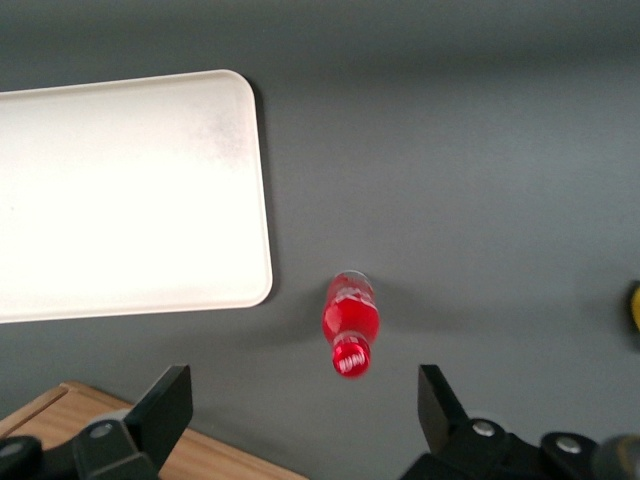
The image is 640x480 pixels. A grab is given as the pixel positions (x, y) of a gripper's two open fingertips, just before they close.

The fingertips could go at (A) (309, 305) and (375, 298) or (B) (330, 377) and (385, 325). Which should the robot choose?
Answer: B

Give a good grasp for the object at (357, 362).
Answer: [[317, 336], [382, 330]]

